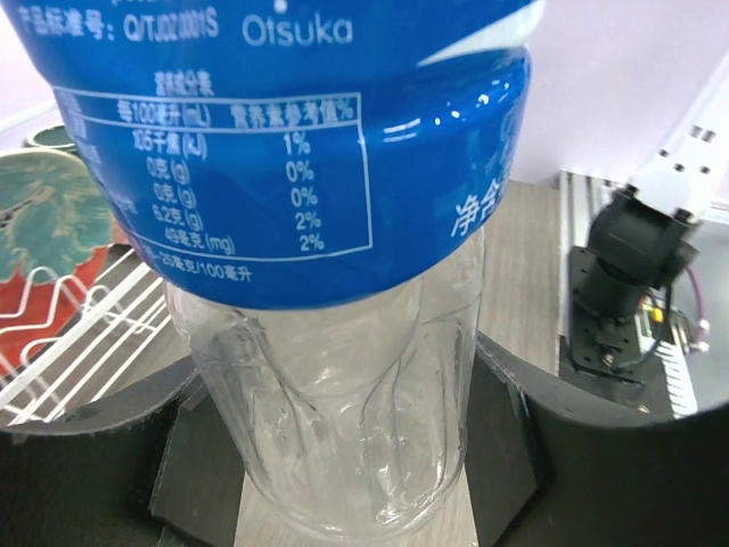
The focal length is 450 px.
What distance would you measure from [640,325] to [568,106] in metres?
0.354

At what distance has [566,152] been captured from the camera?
2.352 feet

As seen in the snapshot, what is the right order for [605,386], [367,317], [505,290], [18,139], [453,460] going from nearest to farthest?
1. [367,317]
2. [453,460]
3. [605,386]
4. [505,290]
5. [18,139]

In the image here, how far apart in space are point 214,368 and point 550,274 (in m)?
0.531

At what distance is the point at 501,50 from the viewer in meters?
0.056

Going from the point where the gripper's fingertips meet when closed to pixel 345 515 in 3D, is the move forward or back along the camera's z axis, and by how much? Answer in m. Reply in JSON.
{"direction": "back", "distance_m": 0.041}

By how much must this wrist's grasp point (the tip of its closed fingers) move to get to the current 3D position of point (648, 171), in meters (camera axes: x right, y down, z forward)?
(0.246, -0.108, 0.231)

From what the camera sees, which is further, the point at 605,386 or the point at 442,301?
the point at 605,386

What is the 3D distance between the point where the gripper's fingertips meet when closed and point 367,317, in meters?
0.071

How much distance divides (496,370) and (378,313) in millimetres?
37

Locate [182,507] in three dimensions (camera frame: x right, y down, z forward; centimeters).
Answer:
(-3.4, 4.3, 8.2)

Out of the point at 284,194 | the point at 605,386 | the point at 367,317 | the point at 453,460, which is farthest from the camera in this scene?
the point at 605,386

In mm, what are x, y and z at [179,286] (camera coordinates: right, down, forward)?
(-27, 2, 65)

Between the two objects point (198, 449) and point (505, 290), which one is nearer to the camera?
point (198, 449)

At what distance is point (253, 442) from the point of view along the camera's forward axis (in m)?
0.101

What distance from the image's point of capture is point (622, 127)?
2.192ft

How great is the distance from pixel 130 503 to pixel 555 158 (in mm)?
782

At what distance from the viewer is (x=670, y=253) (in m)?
0.386

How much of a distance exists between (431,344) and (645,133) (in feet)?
2.422

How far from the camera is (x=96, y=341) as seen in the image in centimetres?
41.8

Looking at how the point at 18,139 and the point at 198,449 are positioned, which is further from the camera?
the point at 18,139

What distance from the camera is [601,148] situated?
2.291 ft

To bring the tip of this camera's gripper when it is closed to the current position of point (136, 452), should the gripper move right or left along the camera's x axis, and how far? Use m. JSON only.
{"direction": "left", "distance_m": 0.030}

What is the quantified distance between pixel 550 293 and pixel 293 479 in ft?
1.594

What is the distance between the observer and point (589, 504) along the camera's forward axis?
0.205ft

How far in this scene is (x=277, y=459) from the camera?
0.329 feet

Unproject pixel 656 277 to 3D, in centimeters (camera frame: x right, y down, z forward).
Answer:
(26.6, 0.1, 40.5)
